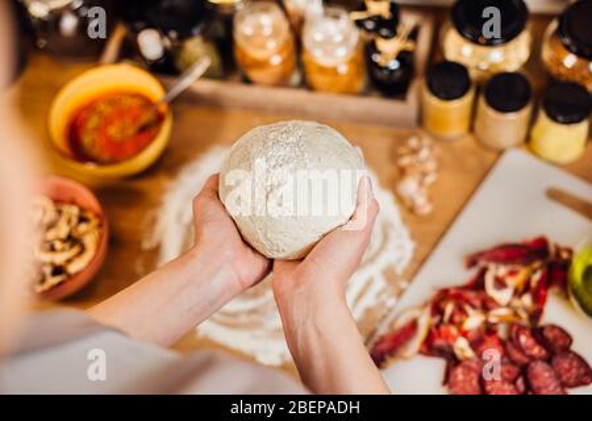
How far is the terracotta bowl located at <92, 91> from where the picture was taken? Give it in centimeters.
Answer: About 157.3 cm
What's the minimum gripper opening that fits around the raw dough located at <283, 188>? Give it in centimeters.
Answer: About 14.6 cm
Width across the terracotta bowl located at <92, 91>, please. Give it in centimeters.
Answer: About 15.8 cm
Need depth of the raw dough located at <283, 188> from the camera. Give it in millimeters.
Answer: About 1262 mm
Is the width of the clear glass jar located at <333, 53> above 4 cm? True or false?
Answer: True
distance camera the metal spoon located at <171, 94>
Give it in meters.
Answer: About 1.542 m
